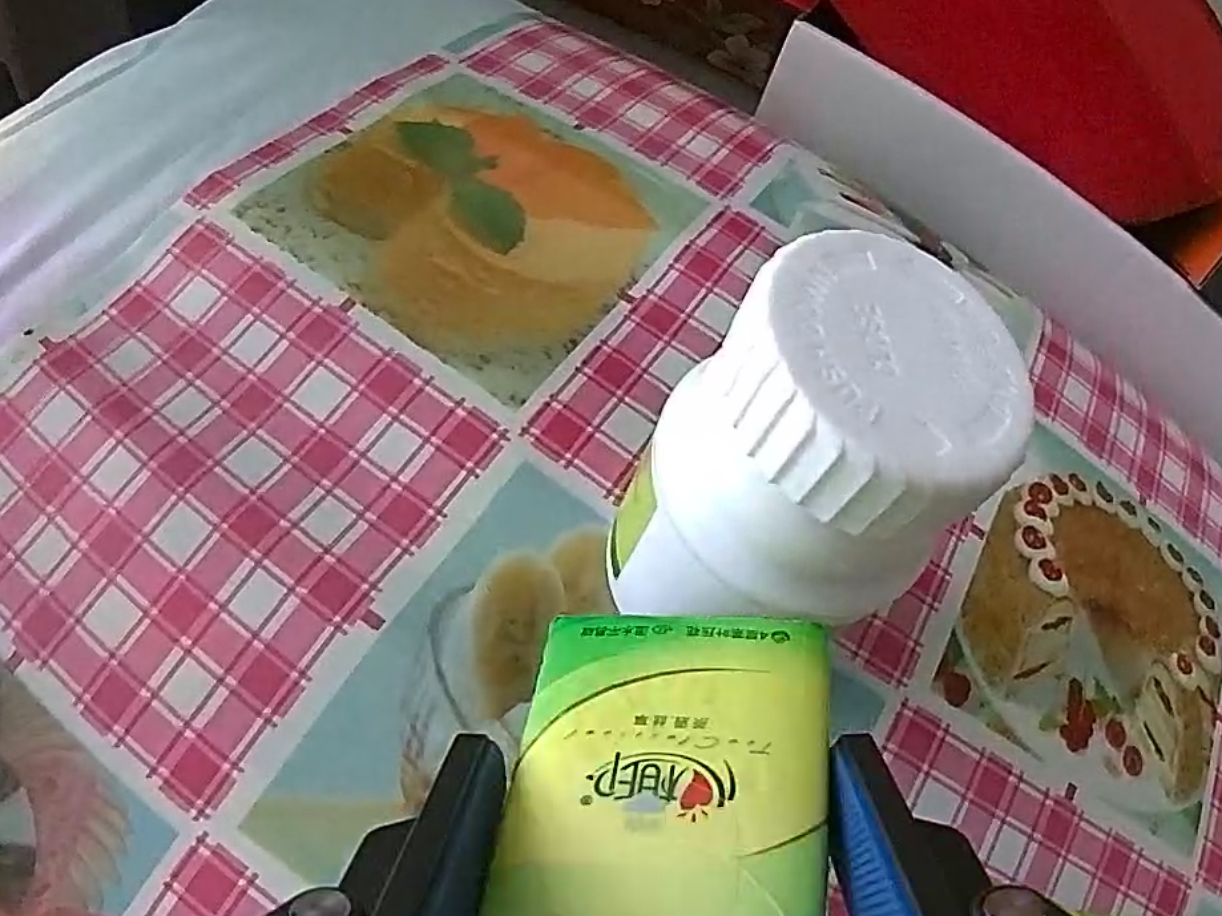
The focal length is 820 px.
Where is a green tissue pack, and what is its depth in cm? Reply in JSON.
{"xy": [662, 842], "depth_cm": 10.1}
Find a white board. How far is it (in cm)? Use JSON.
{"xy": [936, 164], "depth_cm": 31.8}
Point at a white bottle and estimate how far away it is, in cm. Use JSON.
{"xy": [862, 404], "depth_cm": 11.1}
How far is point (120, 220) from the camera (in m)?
0.20
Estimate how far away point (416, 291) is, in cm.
21.8
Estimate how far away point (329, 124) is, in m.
0.24
